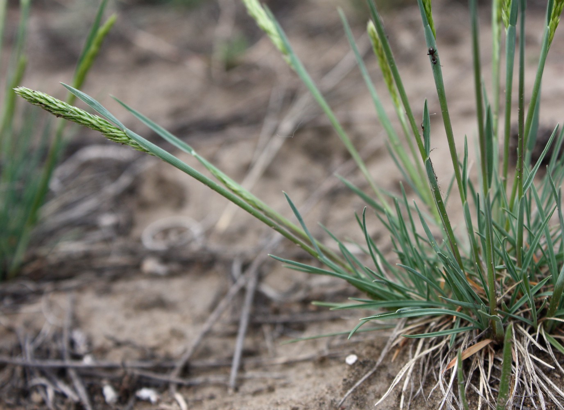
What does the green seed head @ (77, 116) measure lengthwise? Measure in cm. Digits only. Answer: 4.3
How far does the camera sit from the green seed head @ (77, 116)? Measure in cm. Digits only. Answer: 18.7
